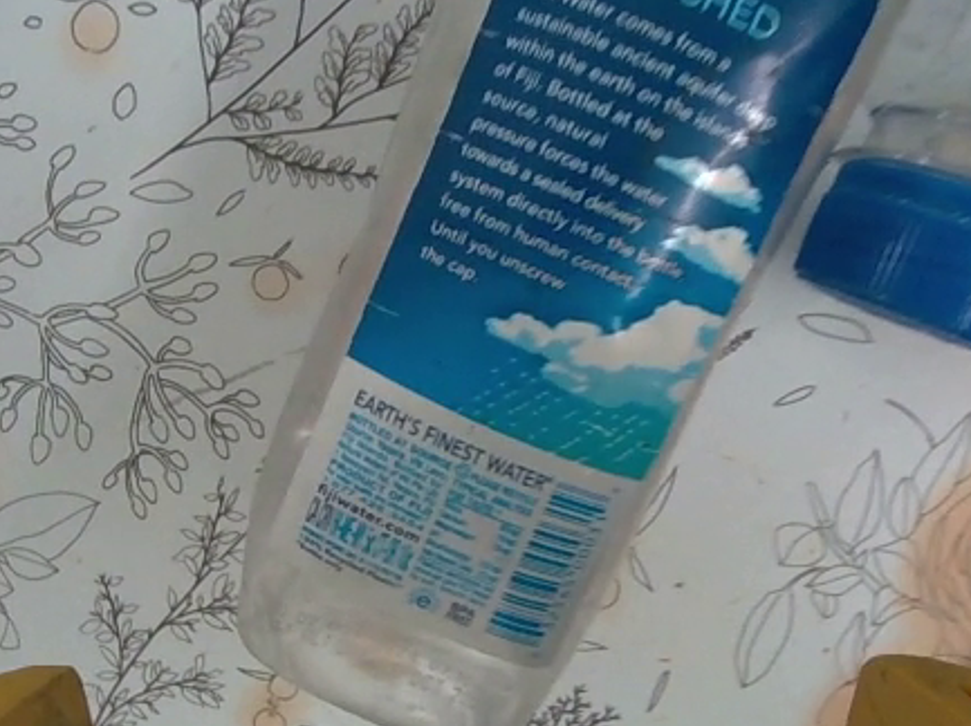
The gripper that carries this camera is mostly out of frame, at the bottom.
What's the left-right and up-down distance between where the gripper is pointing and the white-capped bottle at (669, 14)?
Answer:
0.8 inches right and 2.6 inches up
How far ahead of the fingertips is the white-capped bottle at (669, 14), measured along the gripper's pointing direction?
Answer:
1.3 inches
